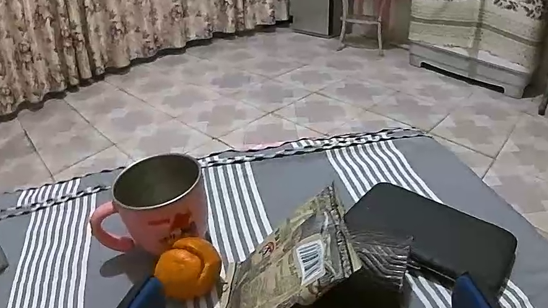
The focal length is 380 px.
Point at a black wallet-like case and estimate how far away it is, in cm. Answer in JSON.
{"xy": [431, 236], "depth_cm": 32.2}
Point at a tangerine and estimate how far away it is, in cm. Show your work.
Location: (186, 265)
Opposite edges: (172, 241), (204, 296)
Apparent size = sqrt((204 - 172)**2 + (296 - 241)**2) = 64 px
Actual size ~ 4.8 cm
Distance = focal length * actual size / apparent size = 380 * 4.8 / 64 = 28.5 cm
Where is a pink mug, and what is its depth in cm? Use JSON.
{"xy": [157, 208], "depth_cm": 27.1}
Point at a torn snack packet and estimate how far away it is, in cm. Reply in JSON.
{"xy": [290, 270], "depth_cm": 23.2}
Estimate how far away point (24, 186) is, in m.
1.196
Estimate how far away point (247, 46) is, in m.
2.562
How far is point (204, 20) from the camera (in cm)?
250.8
